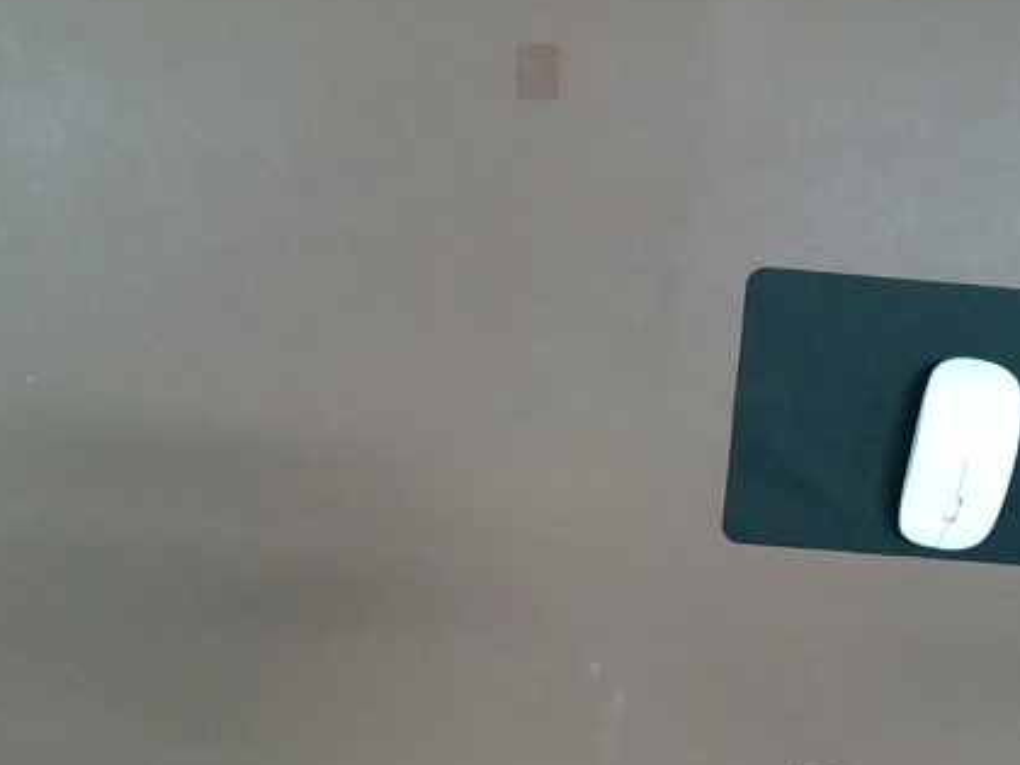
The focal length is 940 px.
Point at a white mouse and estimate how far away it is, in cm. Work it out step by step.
Location: (972, 404)
Endpoints: (942, 550), (983, 363)
Apparent size = √((983 - 942)² + (550 - 363)²) = 191 px
Actual size ≈ 11.3 cm
Distance = focal length × actual size / apparent size = 940 × 11.3 / 191 = 55.6 cm
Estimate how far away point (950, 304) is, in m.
0.546
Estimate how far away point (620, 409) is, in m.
0.557
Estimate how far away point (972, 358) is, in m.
0.552
